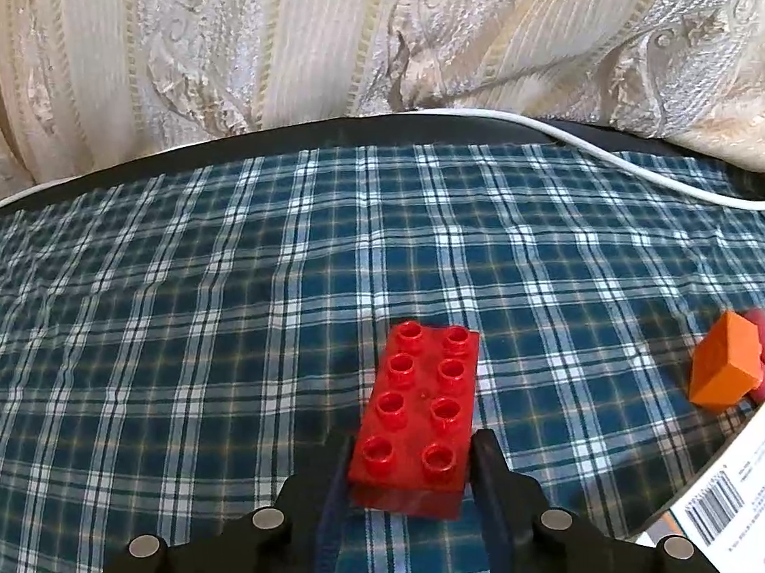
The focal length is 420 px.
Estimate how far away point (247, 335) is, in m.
0.168
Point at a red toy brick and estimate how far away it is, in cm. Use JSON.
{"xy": [409, 463], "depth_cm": 10.7}
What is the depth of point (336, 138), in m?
0.268
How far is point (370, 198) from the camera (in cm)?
22.5
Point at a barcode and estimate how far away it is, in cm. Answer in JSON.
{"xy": [712, 509], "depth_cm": 10.4}
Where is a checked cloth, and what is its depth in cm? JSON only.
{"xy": [103, 367], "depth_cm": 15.5}
